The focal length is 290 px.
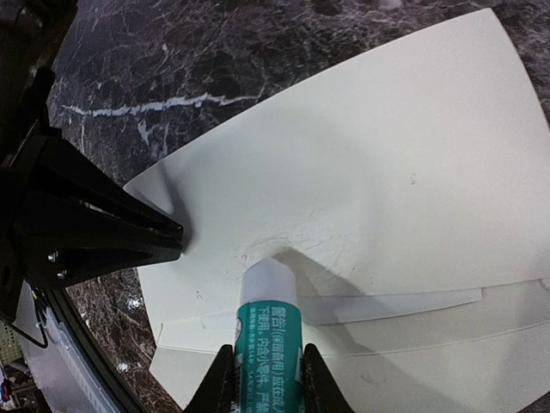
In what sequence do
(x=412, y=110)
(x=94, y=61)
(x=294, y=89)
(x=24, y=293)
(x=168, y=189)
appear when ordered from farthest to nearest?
(x=24, y=293)
(x=94, y=61)
(x=168, y=189)
(x=294, y=89)
(x=412, y=110)

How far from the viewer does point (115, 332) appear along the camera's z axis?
0.663 ft

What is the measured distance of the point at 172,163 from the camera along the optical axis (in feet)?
0.503

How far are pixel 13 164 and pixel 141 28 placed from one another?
14.5 centimetres

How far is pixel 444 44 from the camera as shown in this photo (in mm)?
81

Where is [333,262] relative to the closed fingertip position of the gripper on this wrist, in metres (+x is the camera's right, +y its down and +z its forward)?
(0.024, -0.031, 0.013)

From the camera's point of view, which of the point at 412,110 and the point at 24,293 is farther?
the point at 24,293

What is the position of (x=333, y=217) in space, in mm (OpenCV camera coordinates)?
(25, 4, 106)

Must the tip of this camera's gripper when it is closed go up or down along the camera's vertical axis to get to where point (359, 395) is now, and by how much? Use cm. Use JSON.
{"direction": "down", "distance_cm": 2.5}

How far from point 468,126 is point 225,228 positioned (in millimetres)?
108

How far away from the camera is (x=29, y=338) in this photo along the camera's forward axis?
28.1 centimetres

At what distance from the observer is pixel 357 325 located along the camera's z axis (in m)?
0.102

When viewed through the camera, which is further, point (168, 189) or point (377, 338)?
point (168, 189)

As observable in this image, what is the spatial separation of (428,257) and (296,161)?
2.40 inches

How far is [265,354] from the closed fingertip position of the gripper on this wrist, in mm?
16

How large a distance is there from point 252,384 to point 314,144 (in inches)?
3.34

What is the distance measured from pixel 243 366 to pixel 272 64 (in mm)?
118

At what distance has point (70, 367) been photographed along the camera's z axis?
282mm

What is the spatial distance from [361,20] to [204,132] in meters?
0.091

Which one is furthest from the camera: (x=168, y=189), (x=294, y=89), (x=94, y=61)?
(x=94, y=61)

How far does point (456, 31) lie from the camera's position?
0.078m

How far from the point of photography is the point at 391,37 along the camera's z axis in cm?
9.2

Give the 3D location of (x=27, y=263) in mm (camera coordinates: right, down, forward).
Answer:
(-106, 25, 99)

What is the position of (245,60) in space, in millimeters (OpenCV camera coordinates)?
(-10, -69, 128)

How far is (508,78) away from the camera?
7.0cm

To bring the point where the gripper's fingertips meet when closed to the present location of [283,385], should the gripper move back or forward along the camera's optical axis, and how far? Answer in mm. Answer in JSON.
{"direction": "back", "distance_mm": 24}

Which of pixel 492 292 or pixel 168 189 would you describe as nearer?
pixel 492 292
